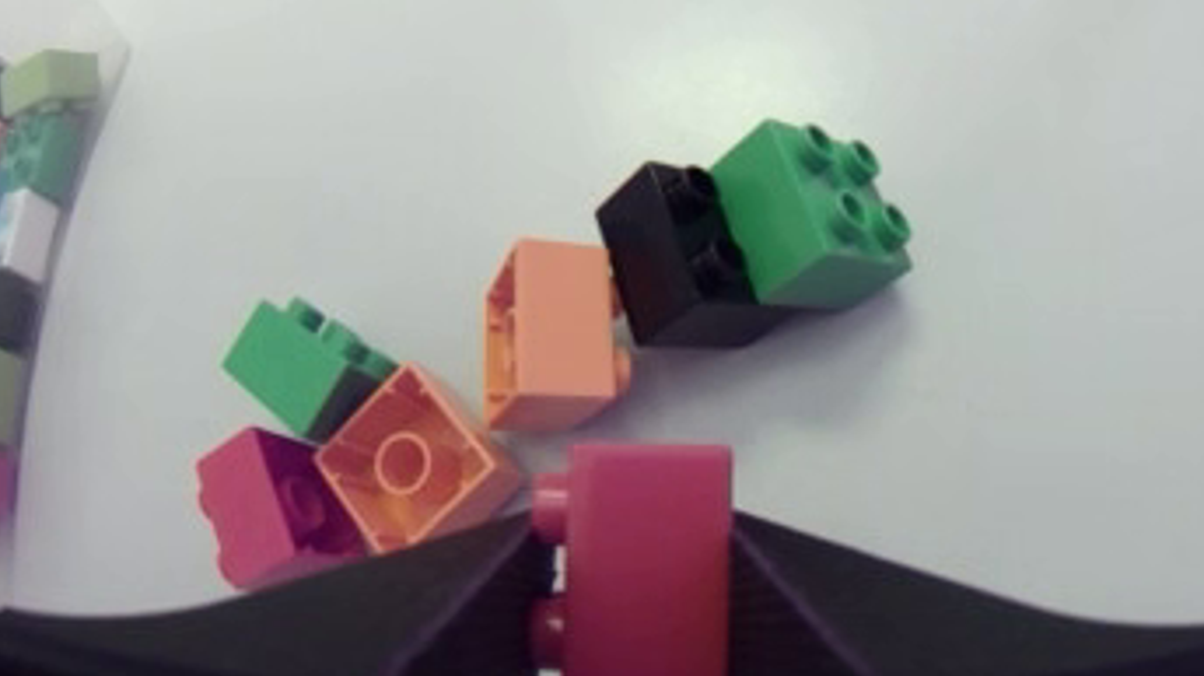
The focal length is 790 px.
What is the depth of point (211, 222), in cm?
22.2
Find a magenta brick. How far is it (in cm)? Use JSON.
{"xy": [267, 502], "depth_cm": 15.2}
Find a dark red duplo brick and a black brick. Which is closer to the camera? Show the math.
Dark red duplo brick: at (656, 523), depth ≈ 9.0 cm
Black brick: at (666, 246), depth ≈ 14.7 cm
Comparison: 9.0 < 14.7
Closer: dark red duplo brick
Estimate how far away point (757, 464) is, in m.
0.163
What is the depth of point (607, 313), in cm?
15.3
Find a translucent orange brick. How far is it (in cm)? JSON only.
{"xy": [414, 457], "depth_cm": 16.4}
